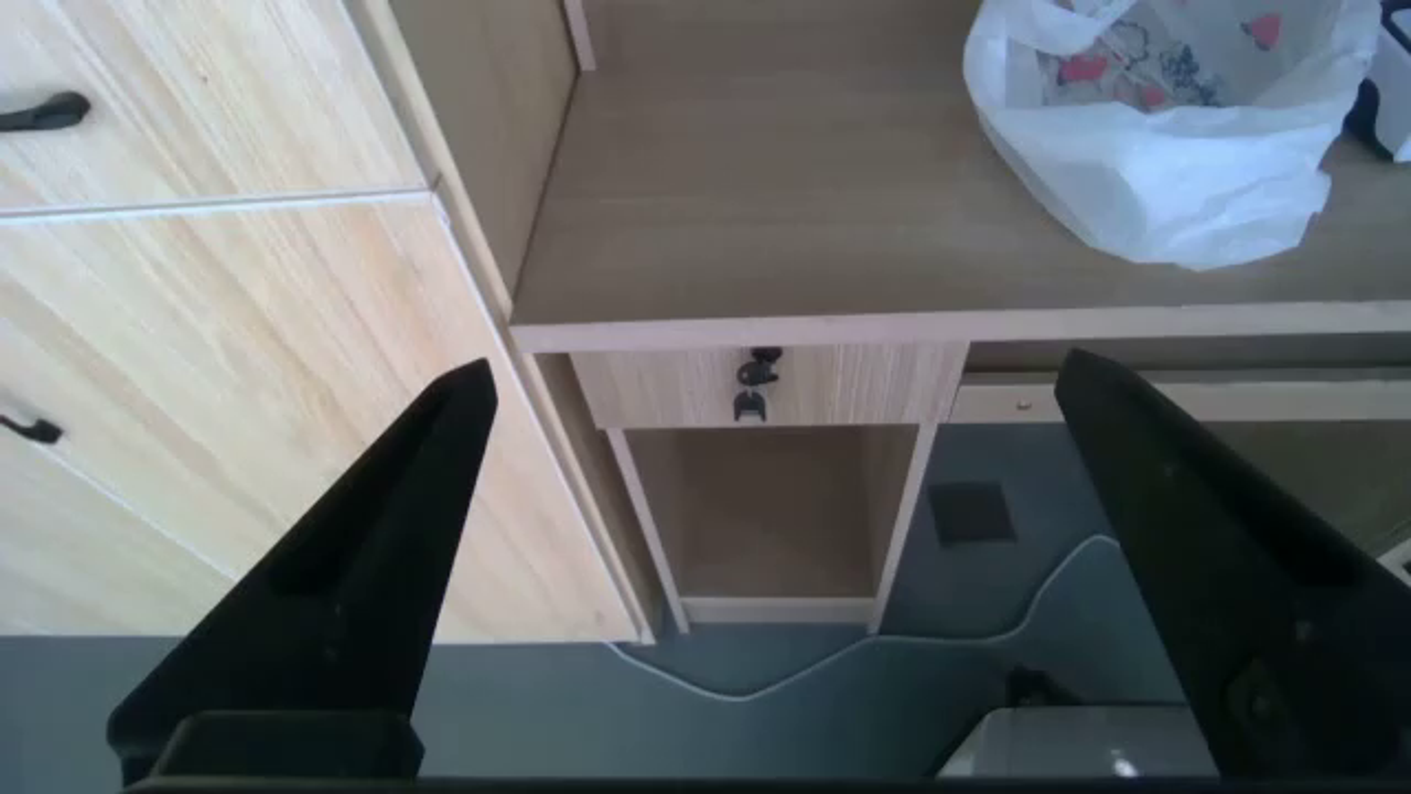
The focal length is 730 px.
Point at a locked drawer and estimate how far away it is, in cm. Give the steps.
Location: (830, 384)
Edges: (585, 390), (956, 382)
Span in pixels = sqrt((956 - 585)**2 + (390 - 382)**2) = 371 px
Actual span ~ 28.0 cm
Depth = focal length * actual span / span in pixels = 730 * 28.0 / 371 = 55.1 cm
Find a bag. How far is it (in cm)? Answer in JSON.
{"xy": [1198, 164], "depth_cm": 42.8}
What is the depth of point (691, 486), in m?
1.048
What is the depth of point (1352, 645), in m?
0.073
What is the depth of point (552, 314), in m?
0.490
